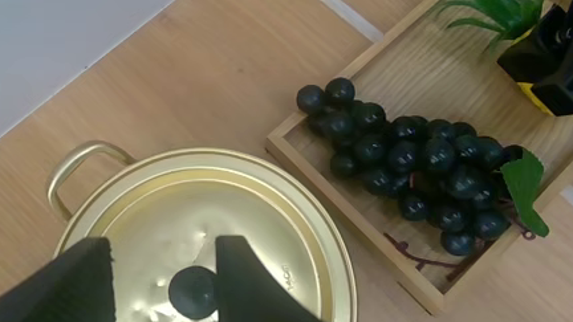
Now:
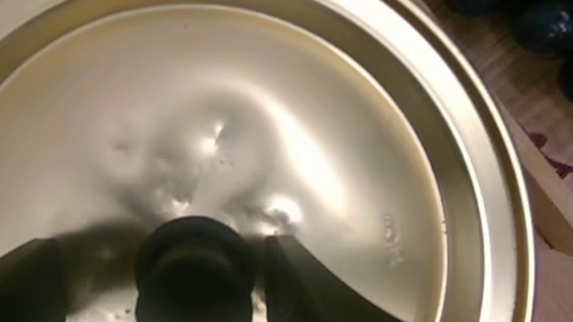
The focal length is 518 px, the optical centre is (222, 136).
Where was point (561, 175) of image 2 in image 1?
[420, 265]
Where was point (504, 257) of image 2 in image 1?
[343, 285]
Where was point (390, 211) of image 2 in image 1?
[286, 265]
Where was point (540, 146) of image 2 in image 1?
[404, 248]
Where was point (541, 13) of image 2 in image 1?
[372, 175]
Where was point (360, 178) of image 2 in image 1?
[270, 250]
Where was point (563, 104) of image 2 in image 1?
[415, 224]
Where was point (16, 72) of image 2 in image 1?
[122, 212]
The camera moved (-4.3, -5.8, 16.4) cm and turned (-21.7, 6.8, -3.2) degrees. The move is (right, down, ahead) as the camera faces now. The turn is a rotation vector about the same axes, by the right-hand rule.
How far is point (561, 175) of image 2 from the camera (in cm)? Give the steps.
In image 1: (420, 265)
Lens distortion: small
Corrected for the turn = (420, 265) rotated by (21.7, -6.8, 3.2) degrees = (346, 73)
Parallax in x = 346 - 561 = -215 px
Pixels from centre = 346 - 222 = 124 px
Depth = (focal length * move right - pixels from centre * move ahead) / parallax = (518 * (-4.3) - 124 * 16.4) / (-215) = (-2227.4 - 2033.6) / (-215) = -4261 / (-215) = 19.8 cm
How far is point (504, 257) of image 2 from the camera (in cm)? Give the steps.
In image 1: (343, 285)
Lens distortion: small
Corrected for the turn = (343, 285) rotated by (21.7, -6.8, 3.2) degrees = (273, 88)
Parallax in x = 273 - 504 = -231 px
Pixels from centre = 273 - 222 = 51 px
Depth = (focal length * move right - pixels from centre * move ahead) / parallax = (518 * (-4.3) - 51 * 16.4) / (-231) = (-2227.4 - 836.4) / (-231) = -3063.8 / (-231) = 13.3 cm
